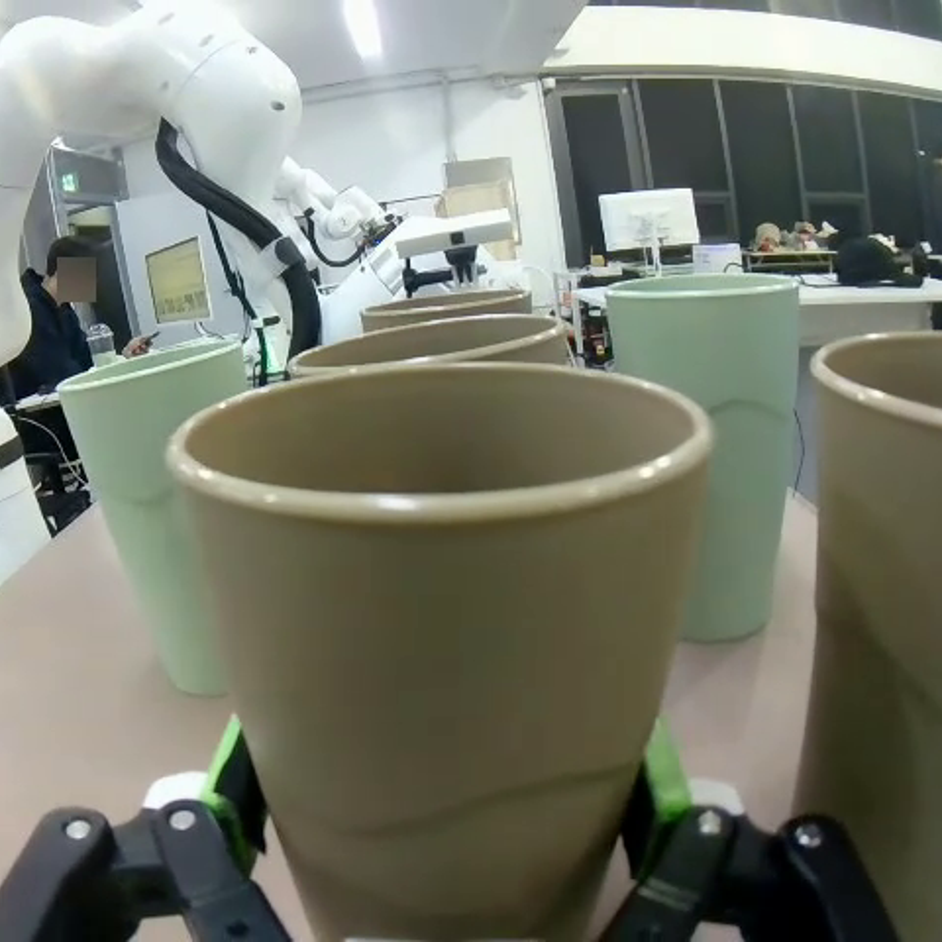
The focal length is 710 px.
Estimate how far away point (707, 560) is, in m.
0.28
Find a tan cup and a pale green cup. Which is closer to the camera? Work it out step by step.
Tan cup: pixel (450, 577), depth ≈ 6.8 cm
Pale green cup: pixel (124, 407), depth ≈ 26.5 cm
Compare the depths: 6.8 < 26.5
Closer to the camera: tan cup
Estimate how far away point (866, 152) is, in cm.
502.6
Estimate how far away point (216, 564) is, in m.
0.08
